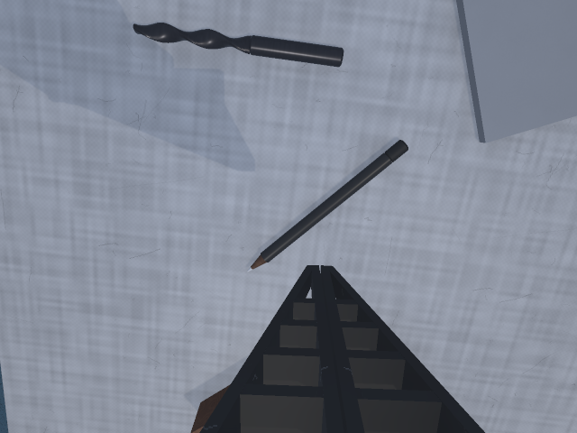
The distance of the tile seen at (519, 63) from the pen seen at (332, 203) is about 12.8 cm.
Between the point at (452, 346) and the pen seen at (332, 203), the one closer to the camera is the pen seen at (332, 203).
The tile seen at (519, 63) lies at roughly 19.8 cm from the camera.
The depth of the point at (260, 101) is 21.3 cm.
Of the point at (371, 119) and the point at (173, 300), the one farther from the camera is the point at (173, 300).
The distance from the point at (371, 119) to the point at (216, 244) is 12.5 cm.
